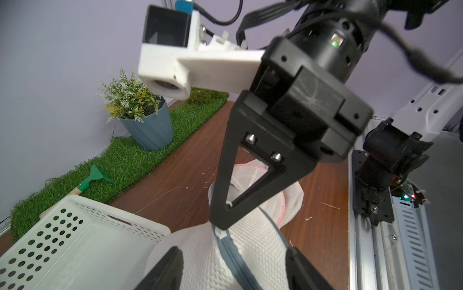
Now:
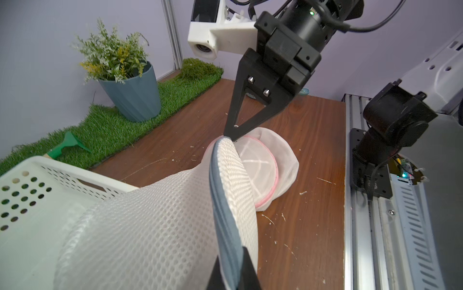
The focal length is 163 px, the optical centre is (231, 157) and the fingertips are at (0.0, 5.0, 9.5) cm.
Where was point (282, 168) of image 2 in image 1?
[289, 197]
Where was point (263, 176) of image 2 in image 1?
[270, 206]
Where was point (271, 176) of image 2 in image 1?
[278, 206]
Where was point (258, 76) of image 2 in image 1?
[264, 135]
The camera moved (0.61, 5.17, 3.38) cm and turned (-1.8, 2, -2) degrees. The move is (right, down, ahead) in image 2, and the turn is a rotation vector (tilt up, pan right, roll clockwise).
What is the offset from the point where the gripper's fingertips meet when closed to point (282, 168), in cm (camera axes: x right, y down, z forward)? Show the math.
In image 1: (289, 197)
Lens distortion: small, but non-square pixels can throw off triangulation
Estimated depth: about 31.7 cm
Right of the camera: about 10.0 cm
Down from the camera: about 2.0 cm
Offset = (right, down, depth) - fingertips = (10.0, 2.0, 31.7) - (0.0, 5.0, 9.5) = (10.0, -3.0, 22.2) cm
Between the fingers? no
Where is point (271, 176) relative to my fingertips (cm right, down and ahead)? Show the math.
In image 1: (278, 206)
Lens distortion: small, but non-square pixels can throw off triangulation
Estimated depth: about 30.6 cm
Right of the camera: about 7.4 cm
Down from the camera: about 3.4 cm
Offset = (right, down, depth) - fingertips = (7.4, 3.4, 30.6) - (0.0, 5.0, 9.5) = (7.4, -1.6, 21.1) cm
Between the fingers? no
